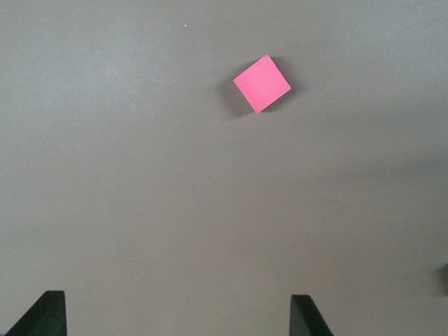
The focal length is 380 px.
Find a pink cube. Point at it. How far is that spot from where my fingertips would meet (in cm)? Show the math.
Where the fingertips would meet: at (178, 316), depth ≈ 16.4 cm
Pink cube: at (261, 83), depth ≈ 54.3 cm
Ahead = object depth − fingertip depth = 54.3 − 16.4 = 37.9 cm
Right of the fingertips ≈ 9.5 cm
Down from the fingertips ≈ -18.7 cm
Straight-line distance = √(ahead² + right² + down²) = √(37.9² + 9.5² + (-18.7)²) = 43.3 cm
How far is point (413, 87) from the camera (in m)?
0.574
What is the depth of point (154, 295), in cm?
69.2
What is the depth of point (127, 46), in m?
0.602
